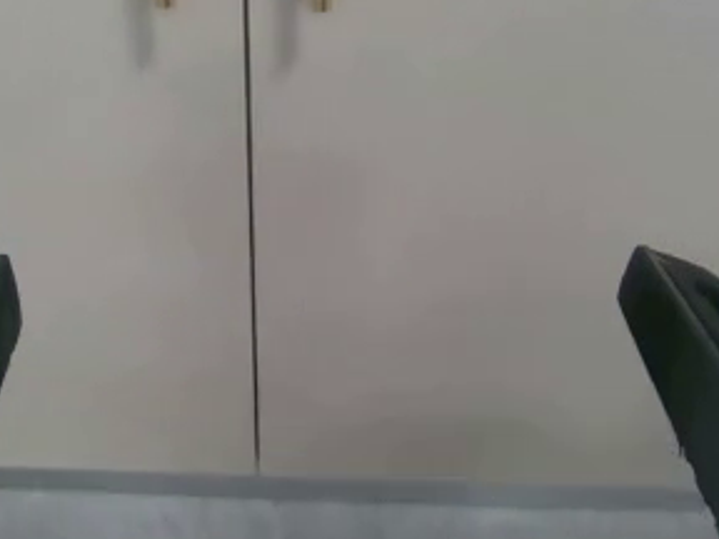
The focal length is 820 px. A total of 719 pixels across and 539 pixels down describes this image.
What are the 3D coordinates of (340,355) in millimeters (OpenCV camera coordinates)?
(-18, 71, 673)

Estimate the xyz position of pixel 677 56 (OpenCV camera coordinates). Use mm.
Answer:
(185, -125, 511)

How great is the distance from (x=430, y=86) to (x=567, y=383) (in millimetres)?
314

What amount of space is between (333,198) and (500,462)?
1.158 feet

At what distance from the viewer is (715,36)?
0.50 m

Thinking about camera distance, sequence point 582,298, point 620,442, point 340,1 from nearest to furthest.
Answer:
1. point 340,1
2. point 582,298
3. point 620,442

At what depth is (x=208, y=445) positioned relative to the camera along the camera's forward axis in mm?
745

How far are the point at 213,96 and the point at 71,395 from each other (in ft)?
1.07

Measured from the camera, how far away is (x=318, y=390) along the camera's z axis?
702 mm

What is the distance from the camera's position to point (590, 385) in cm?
71.1

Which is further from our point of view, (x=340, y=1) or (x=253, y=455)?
(x=253, y=455)

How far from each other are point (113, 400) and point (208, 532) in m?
0.24

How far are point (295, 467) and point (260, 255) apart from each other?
0.27 meters

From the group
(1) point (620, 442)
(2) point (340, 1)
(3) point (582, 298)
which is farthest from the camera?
(1) point (620, 442)

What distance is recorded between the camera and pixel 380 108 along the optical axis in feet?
1.71

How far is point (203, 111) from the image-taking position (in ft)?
1.69

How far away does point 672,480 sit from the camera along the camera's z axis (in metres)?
0.81

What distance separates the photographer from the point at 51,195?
550mm

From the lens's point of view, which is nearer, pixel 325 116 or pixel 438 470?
pixel 325 116

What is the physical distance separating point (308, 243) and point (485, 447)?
0.30m

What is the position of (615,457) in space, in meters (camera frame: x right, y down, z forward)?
(0.236, 0.177, 0.782)

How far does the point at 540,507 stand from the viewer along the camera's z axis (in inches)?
36.15
